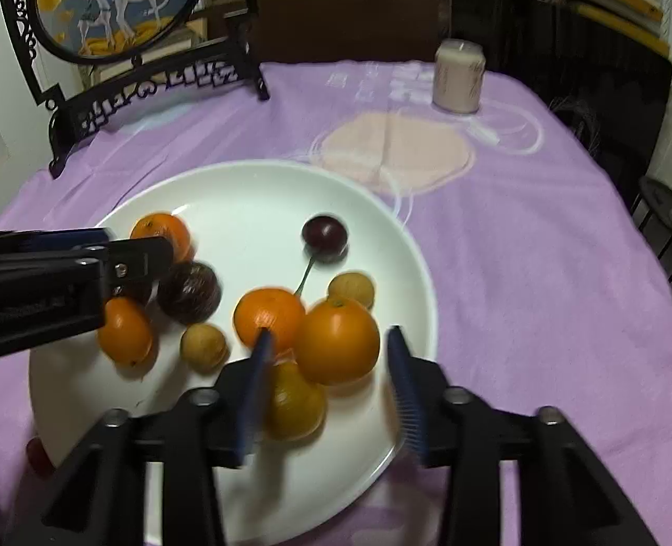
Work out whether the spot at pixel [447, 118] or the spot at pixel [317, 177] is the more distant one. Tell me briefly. The spot at pixel [447, 118] sits farther back.
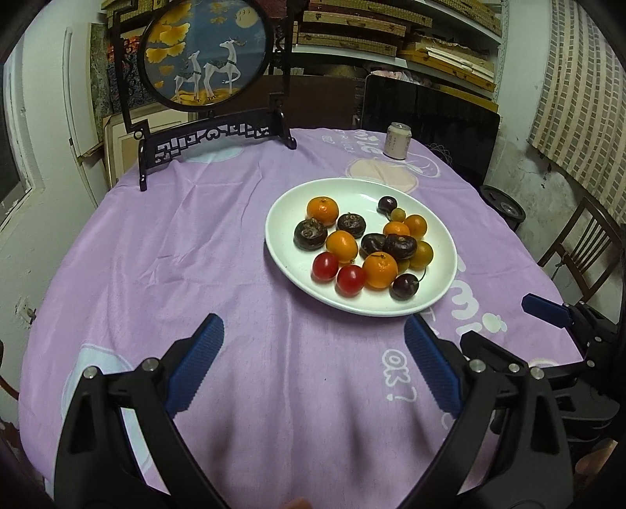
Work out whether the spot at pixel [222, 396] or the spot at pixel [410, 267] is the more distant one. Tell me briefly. The spot at pixel [410, 267] sits farther back.
